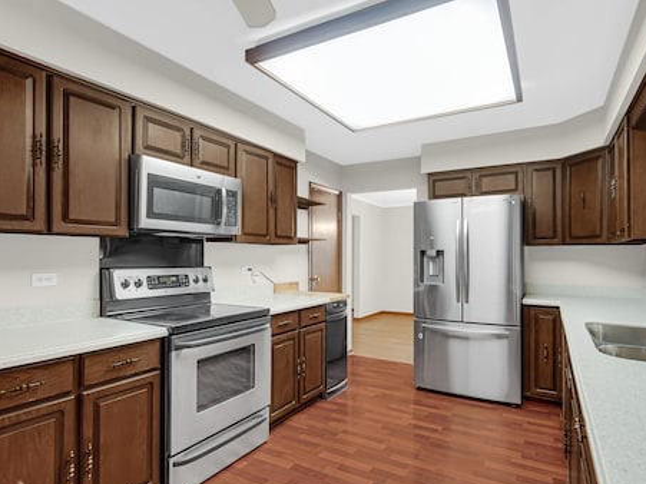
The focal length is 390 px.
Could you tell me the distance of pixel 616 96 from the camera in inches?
97.6

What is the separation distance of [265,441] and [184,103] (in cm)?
226

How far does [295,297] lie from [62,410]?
2016 mm

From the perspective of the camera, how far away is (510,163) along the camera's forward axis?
3.62 m

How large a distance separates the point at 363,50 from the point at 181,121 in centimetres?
122

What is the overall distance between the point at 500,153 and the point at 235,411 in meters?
3.19

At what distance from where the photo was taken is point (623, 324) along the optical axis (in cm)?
195

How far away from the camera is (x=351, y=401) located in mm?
3247

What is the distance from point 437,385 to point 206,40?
317 centimetres

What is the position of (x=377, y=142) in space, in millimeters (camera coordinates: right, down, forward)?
(558, -992, 3933)

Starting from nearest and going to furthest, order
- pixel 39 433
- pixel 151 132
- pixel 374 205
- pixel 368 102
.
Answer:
pixel 39 433 → pixel 151 132 → pixel 368 102 → pixel 374 205

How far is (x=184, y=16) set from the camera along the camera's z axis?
2043 millimetres

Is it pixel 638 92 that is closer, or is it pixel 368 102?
pixel 638 92

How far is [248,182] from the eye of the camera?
3.04 metres

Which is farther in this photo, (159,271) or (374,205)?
(374,205)

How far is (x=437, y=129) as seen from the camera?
11.7 feet

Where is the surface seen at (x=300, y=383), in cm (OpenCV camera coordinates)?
(-17, 111, 300)

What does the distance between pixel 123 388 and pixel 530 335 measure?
3.02 m

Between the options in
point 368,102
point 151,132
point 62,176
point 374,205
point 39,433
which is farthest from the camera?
point 374,205

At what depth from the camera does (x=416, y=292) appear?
3580 millimetres

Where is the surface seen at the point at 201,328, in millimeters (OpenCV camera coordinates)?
(-656, 476, 2128)

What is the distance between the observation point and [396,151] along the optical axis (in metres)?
4.25
